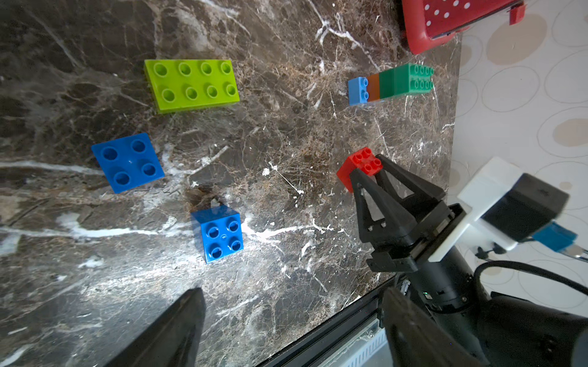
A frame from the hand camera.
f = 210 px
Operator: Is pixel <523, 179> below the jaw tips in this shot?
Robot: No.
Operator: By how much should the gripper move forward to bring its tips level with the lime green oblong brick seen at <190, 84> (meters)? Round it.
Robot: The forward distance from the fingertips along the gripper's axis to the lime green oblong brick seen at <190, 84> is 0.11 m.
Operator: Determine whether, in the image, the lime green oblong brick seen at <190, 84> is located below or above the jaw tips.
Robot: The lime green oblong brick seen at <190, 84> appears above the jaw tips in the image.
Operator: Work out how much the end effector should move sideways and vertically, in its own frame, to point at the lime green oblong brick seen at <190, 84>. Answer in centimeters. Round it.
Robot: The alignment correction needed for the lime green oblong brick seen at <190, 84> in the gripper's frame is 8 cm left and 8 cm up.
